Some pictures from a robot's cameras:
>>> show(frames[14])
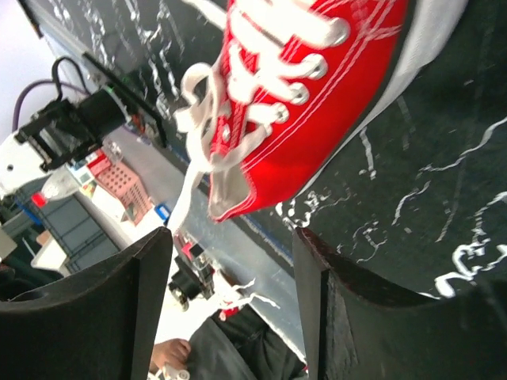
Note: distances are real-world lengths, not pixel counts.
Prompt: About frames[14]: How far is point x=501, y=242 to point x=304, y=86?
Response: 13.4 centimetres

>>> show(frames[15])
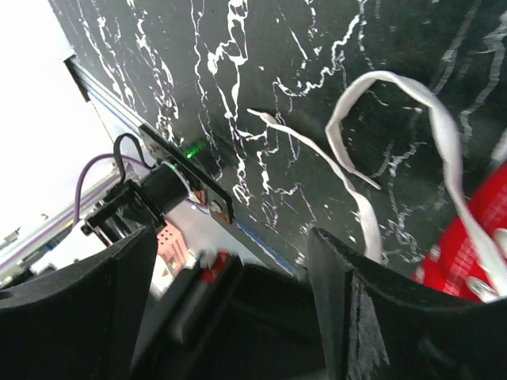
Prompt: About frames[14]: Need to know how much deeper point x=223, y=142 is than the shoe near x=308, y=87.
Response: 4.5 centimetres

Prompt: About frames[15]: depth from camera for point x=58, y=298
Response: 7.2 centimetres

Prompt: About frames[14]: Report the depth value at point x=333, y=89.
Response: 13.8 centimetres

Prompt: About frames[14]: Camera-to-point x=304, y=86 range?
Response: 14.2 centimetres

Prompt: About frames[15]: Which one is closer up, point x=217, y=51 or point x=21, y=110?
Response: Point x=217, y=51

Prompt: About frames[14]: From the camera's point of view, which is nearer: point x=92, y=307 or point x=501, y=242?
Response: Point x=92, y=307

